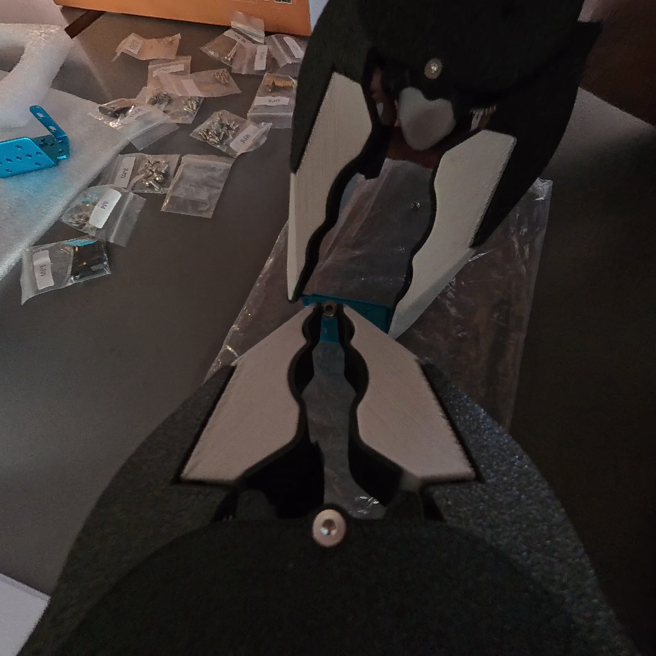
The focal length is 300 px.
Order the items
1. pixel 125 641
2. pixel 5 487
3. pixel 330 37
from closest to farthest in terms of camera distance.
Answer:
pixel 125 641
pixel 330 37
pixel 5 487

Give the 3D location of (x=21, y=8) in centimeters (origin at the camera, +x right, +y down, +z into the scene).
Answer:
(-32.6, -34.0, 33.2)

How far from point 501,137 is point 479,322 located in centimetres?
10.7

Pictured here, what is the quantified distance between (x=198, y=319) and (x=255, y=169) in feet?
0.43

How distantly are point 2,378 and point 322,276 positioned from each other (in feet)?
0.69

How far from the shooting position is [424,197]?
22.3cm

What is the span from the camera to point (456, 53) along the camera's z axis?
10.4cm

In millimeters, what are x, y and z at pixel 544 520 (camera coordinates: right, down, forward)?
(41, 37, 55)

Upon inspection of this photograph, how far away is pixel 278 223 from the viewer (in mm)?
221

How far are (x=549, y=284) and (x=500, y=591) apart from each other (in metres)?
0.20

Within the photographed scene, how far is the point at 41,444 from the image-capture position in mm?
173

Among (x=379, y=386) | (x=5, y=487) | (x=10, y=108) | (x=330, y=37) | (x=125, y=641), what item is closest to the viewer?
(x=125, y=641)

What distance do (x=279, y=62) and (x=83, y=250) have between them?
0.23m

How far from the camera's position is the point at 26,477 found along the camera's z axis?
0.17 meters

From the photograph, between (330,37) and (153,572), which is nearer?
(153,572)

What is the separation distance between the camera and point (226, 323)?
19.5 centimetres

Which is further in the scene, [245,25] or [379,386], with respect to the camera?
[245,25]

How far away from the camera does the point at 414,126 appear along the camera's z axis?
13.9 cm

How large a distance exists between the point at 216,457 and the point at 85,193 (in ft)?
0.87

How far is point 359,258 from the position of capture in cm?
20.7

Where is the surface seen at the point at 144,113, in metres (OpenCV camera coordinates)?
(-0.151, -0.177, 0.254)

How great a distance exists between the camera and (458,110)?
0.378ft

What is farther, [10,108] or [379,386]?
[10,108]
